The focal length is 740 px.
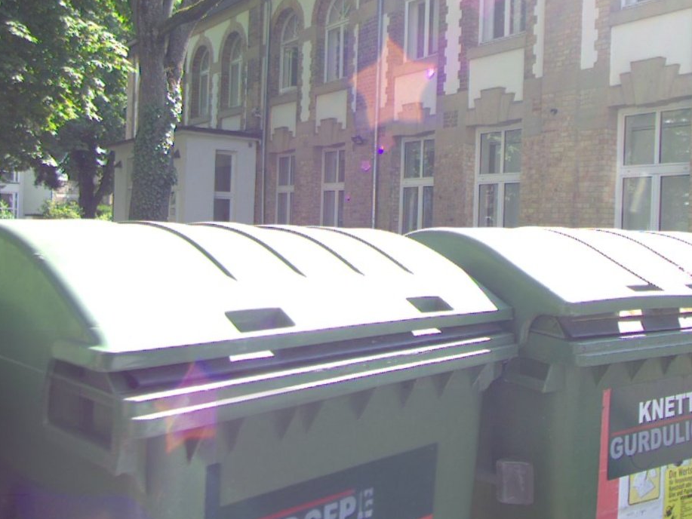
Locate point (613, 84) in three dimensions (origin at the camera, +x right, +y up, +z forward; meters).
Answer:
(3.86, 2.45, 10.78)

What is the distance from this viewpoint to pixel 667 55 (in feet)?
33.4

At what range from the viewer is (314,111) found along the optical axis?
17239mm

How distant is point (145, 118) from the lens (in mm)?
10544

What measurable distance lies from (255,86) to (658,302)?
59.2 feet

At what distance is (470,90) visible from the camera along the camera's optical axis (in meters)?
13.2

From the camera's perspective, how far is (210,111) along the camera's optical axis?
70.8 feet

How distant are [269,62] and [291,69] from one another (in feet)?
4.34

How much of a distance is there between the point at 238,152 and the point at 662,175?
11.1m

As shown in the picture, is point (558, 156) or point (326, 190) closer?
point (558, 156)

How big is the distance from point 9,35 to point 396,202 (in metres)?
7.94

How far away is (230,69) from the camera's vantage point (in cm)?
2152

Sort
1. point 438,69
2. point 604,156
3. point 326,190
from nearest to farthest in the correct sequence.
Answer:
1. point 604,156
2. point 438,69
3. point 326,190

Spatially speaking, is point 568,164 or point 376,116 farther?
point 376,116

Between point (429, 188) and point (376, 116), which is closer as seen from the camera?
point (429, 188)

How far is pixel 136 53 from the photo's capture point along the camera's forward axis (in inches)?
411

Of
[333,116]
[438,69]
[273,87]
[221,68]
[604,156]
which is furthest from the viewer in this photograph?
[221,68]

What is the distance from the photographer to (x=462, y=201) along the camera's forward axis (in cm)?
1344

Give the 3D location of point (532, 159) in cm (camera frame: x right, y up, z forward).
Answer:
(300, 156, 1203)

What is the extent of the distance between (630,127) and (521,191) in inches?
74.0

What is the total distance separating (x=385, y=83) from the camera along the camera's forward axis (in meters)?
15.0

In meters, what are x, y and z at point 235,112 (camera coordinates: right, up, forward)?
(-3.11, 3.97, 20.50)

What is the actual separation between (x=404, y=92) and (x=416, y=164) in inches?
55.1
